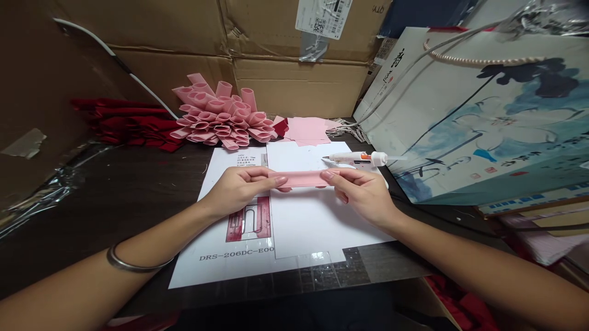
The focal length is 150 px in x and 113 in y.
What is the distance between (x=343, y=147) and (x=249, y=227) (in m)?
0.31

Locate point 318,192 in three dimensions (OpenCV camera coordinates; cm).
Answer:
(4.5, 6.3, 27.1)

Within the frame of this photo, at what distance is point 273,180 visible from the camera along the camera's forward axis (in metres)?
0.20

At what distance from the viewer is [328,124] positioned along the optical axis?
0.41 metres

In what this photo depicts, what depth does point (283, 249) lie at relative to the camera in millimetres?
199

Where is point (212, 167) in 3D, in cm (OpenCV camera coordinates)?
(-16.5, 0.3, 29.6)

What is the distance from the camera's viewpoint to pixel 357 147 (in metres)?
0.39

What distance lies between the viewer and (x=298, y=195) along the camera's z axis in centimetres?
26.2

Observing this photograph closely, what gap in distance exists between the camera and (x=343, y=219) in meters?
0.24

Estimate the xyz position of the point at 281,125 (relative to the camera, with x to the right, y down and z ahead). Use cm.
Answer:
(-3.4, -14.5, 39.6)

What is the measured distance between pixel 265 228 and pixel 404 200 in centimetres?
25.7

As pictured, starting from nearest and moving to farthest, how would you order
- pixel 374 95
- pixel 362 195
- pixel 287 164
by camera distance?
pixel 362 195, pixel 287 164, pixel 374 95

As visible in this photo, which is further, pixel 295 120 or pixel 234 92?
pixel 295 120

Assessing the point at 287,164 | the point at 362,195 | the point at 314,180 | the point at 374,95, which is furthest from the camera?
the point at 374,95

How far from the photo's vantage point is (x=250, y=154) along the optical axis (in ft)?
1.09

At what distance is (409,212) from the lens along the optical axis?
0.25 m

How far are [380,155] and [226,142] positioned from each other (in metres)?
0.29

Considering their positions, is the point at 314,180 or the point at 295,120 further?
the point at 295,120

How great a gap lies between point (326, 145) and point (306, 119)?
0.404 ft

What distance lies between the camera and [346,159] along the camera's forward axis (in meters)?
0.28

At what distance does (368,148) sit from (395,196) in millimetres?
185

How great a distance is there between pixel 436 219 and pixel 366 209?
6.95 inches
